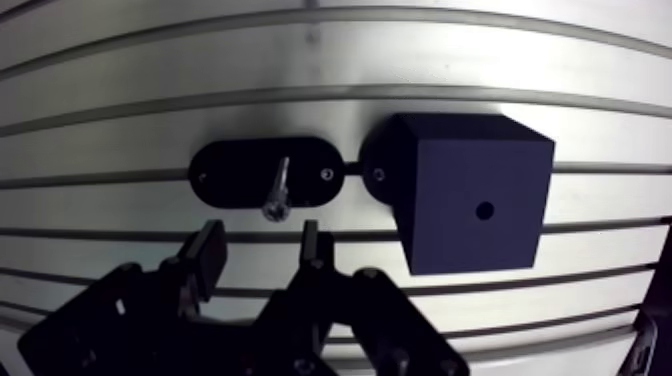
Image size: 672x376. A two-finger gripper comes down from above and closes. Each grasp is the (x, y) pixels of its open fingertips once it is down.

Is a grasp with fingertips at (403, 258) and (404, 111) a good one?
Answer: Yes

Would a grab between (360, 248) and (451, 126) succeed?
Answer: No

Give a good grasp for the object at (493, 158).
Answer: [[405, 257], [423, 111]]

